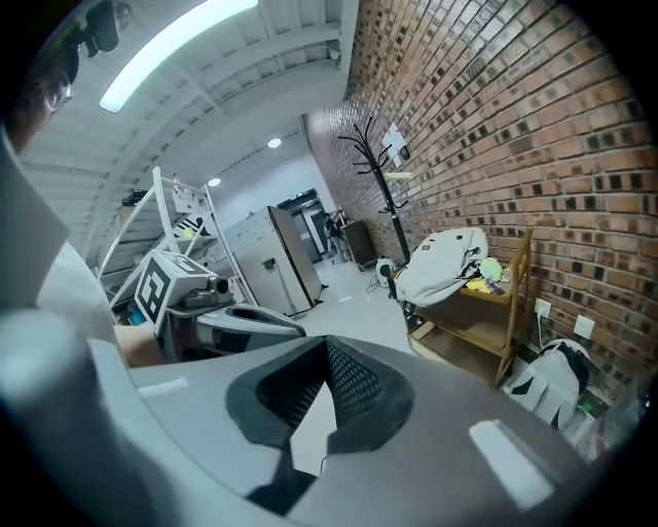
Input: Tell me if point [307, 277] is beyond 1.2m from the camera.
Output: Yes
Input: Distance between point [286, 255] and the backpack at [442, 262] please
(Unit: m)
Output: 2.1
Input: Farther one, the backpack at [442, 262] or point [359, 293]?
Output: point [359, 293]
Input: Camera distance of point [377, 202] in m?
Output: 2.0
